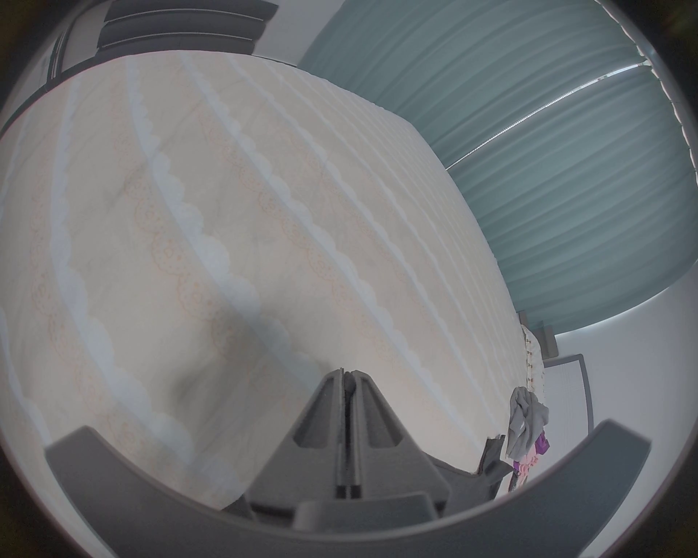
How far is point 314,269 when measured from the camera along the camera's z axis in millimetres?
138

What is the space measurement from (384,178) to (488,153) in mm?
1222

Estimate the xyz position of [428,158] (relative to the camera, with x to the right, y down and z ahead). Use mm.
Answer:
(325, -487, 649)

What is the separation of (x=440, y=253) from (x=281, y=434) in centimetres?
32.9

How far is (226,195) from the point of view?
4.33 inches

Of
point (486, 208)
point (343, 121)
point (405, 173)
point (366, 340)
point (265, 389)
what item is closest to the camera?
point (265, 389)

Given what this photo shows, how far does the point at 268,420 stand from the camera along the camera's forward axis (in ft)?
0.278

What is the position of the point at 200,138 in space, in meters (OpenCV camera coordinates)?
(-0.119, -0.113, 0.105)

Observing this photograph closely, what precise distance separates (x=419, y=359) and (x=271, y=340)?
15.0cm

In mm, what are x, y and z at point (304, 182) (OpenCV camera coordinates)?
(-40, -88, 161)

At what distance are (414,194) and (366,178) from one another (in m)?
0.146

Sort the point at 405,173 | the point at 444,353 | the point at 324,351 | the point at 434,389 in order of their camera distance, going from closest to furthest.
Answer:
1. the point at 324,351
2. the point at 434,389
3. the point at 444,353
4. the point at 405,173

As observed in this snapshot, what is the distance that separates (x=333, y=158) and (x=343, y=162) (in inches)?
0.57

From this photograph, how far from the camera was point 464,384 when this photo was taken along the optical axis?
0.230 meters

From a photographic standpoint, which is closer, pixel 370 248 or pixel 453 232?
pixel 370 248

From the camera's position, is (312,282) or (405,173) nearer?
(312,282)

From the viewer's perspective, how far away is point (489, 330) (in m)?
0.391

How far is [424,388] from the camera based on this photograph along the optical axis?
0.562ft

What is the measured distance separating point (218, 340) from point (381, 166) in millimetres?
322

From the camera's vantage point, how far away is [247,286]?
103 millimetres

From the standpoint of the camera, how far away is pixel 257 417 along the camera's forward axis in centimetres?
8.2

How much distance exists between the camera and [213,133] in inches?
4.50

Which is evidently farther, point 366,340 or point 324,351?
point 366,340
